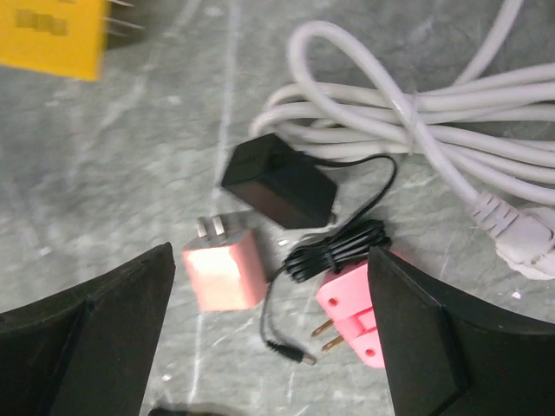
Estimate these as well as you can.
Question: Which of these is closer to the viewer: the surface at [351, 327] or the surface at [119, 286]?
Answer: surface at [119, 286]

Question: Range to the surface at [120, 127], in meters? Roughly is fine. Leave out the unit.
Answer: 0.24

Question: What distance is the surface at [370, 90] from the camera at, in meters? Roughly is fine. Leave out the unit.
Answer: 0.17

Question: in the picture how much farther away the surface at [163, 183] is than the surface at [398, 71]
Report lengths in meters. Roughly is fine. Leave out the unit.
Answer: 0.06

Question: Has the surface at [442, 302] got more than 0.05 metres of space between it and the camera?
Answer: Yes

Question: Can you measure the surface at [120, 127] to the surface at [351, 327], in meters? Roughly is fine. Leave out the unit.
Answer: 0.19

